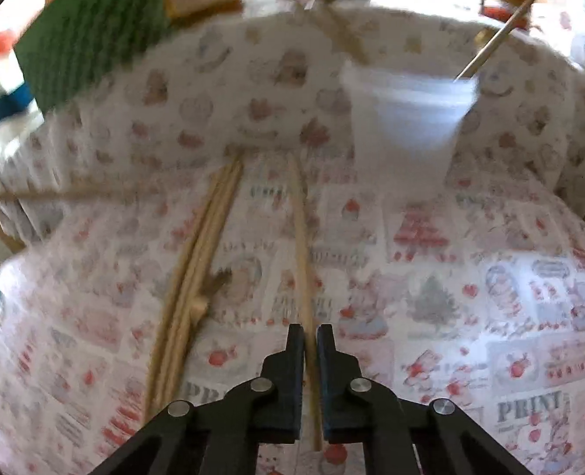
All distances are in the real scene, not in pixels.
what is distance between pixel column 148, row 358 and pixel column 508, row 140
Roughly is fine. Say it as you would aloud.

Thirty-eight centimetres.

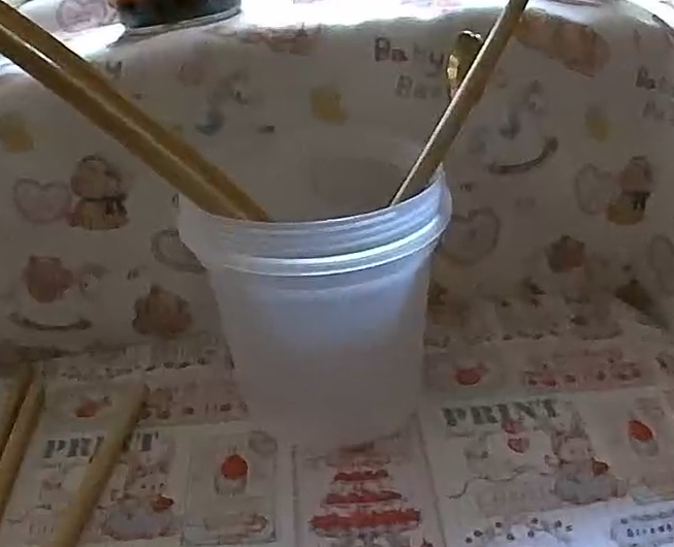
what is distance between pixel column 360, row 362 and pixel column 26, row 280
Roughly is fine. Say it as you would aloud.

Seventeen centimetres.

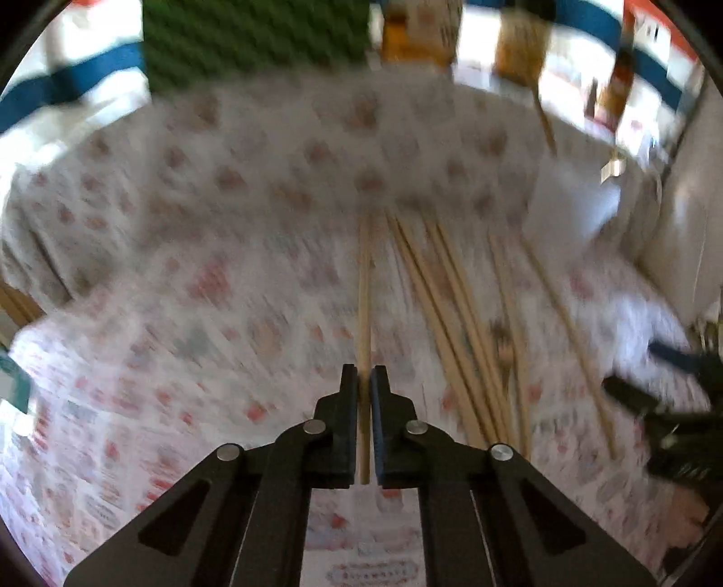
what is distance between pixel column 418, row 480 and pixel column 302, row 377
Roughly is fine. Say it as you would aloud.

Eleven centimetres.

